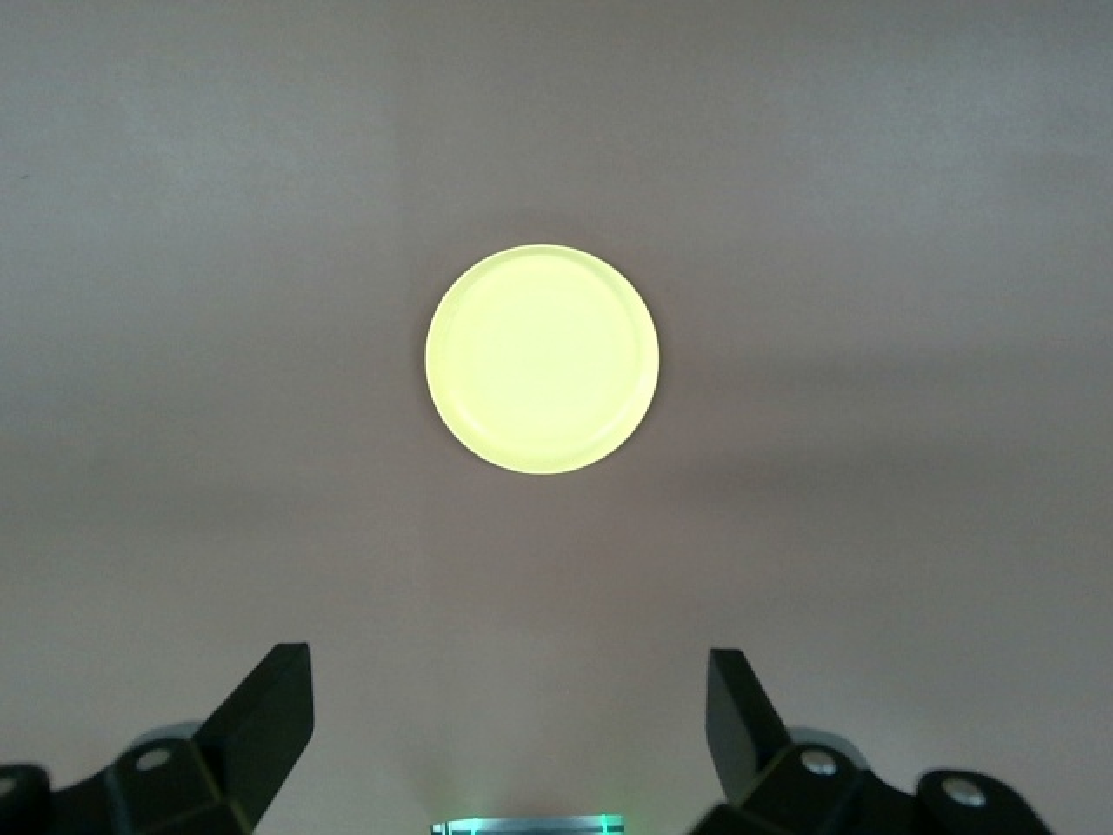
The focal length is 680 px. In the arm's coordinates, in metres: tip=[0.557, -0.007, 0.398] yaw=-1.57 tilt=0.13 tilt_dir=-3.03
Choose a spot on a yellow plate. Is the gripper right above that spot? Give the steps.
Yellow plate: at (543, 360)
Where the gripper would land: (535, 373)
Gap right in the picture ~ 0.007 m
Gap up in the picture ~ 0.010 m
Picture right, in the arm's axes = (cos(yaw), sin(yaw)) = (cos(-1.57), sin(-1.57)) = (0.001, -1.000)
Picture up, in the arm's axes = (-sin(yaw), cos(yaw)) = (1.000, 0.001)
Move = gap right * picture right + gap up * picture up = 0.007 * (0.001, -1.000) + 0.010 * (1.000, 0.001) = (0.010, -0.007) m
New position = tip + move = (0.557, -0.007) + (0.010, -0.007) = (0.567, -0.014) m
Distance to move = sqrt(0.010**2 + (-0.007)**2) = 0.012 m
Lined up (within 0.02 m)? 0.012 < 0.02, so yes
